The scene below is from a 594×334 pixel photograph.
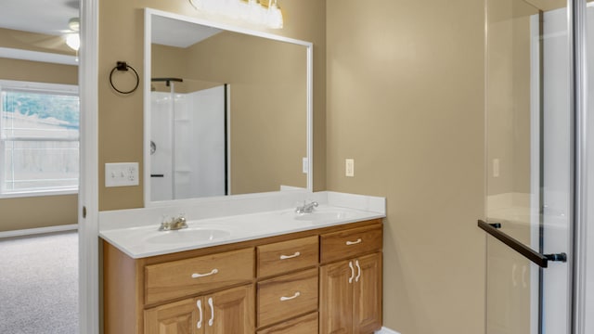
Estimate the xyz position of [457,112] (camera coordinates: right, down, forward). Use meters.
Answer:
(0.87, -0.29, 2.14)

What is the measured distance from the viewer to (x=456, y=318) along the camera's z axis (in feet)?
7.09

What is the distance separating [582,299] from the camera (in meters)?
1.02

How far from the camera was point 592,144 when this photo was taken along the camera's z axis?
981 millimetres

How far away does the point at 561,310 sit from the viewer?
1.12 metres

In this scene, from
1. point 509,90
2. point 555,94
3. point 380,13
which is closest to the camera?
point 555,94

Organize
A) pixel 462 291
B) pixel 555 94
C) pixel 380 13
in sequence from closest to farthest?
pixel 555 94, pixel 462 291, pixel 380 13

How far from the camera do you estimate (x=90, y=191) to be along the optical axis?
6.42ft

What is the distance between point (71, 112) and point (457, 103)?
240 inches

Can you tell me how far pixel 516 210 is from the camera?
4.70ft

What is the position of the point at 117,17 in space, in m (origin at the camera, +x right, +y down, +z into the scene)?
(-0.92, -0.76, 2.02)

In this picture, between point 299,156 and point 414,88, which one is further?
point 299,156

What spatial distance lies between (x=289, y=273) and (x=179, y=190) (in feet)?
2.55

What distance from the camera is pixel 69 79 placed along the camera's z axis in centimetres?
605

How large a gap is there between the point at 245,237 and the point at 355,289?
2.89ft

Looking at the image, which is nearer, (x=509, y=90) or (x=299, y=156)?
(x=509, y=90)

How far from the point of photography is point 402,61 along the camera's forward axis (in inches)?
95.1

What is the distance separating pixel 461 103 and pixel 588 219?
1.23m

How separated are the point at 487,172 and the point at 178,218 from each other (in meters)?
1.56

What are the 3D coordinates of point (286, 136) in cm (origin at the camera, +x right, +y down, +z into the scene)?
(-8, -21, 279)

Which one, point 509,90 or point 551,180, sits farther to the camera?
point 509,90

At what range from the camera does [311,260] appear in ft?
7.10

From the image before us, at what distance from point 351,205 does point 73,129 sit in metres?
5.35
